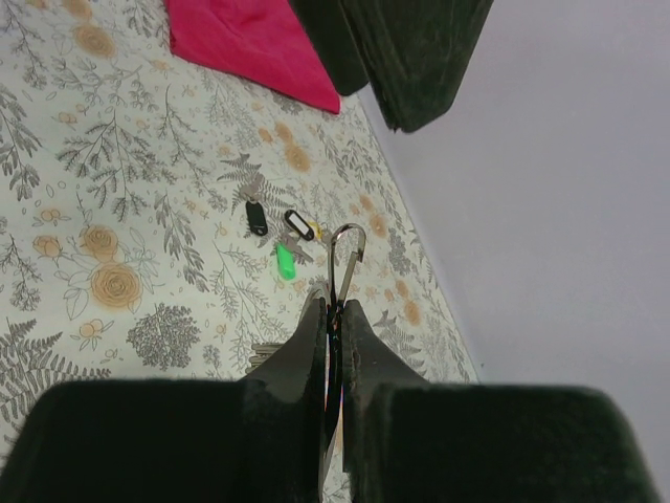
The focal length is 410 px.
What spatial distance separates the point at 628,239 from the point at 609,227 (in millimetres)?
28

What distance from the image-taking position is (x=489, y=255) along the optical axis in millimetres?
697

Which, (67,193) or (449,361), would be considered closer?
(67,193)

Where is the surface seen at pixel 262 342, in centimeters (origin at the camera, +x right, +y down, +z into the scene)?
(-7.9, 8.8, 42.2)

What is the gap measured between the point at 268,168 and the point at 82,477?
51.6cm

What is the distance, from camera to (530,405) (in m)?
0.033

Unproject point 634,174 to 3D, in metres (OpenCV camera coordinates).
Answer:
(0.405, -0.112, 0.554)

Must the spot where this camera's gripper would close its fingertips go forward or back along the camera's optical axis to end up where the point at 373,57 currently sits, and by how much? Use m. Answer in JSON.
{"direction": "back", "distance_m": 0.066}

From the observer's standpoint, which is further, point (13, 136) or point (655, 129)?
point (655, 129)

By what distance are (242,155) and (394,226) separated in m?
0.295

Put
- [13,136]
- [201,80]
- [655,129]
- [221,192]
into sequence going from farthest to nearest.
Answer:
[655,129] > [201,80] > [221,192] > [13,136]

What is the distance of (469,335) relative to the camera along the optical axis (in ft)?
2.407

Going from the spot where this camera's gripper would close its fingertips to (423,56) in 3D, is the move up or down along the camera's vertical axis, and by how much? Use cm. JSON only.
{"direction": "up", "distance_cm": 6.0}

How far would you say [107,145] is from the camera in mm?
380

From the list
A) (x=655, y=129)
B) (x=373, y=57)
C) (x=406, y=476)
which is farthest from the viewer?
(x=655, y=129)

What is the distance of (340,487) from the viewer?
1.387ft

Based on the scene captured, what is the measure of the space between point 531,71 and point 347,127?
29.7 centimetres

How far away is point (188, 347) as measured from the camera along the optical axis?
1.199ft

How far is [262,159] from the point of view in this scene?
0.523m

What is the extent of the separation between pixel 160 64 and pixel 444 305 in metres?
0.554

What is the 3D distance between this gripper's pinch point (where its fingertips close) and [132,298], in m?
0.263

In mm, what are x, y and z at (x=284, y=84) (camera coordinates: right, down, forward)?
(-79, -249, 592)

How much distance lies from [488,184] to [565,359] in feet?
1.005

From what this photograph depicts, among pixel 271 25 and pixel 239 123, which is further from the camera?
pixel 271 25

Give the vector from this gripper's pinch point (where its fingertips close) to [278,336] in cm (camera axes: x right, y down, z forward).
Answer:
(-6.3, 6.8, 29.1)

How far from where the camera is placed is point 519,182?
2.129ft

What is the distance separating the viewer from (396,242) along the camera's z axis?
26.70 inches
